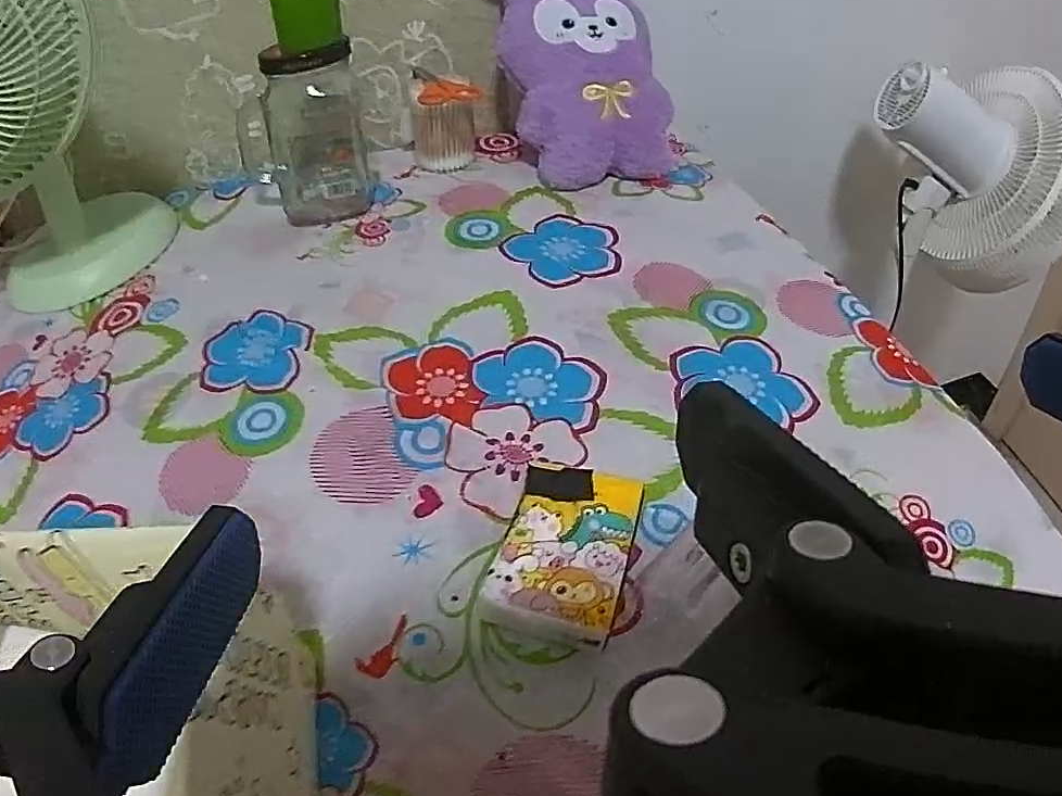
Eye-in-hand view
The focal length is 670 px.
Distance of the small orange-lidded swab holder located at (446, 127) from the lens in cm? Number only. -> 56.1
Tell me how wide the yellow cartoon tissue pack located at (564, 572) is. In cm, please. Number only. -> 5.1
What's the straight distance from the purple plush rabbit located at (585, 78) over to the cream patterned fabric box located at (4, 610) in cm? Number only. -> 51.9
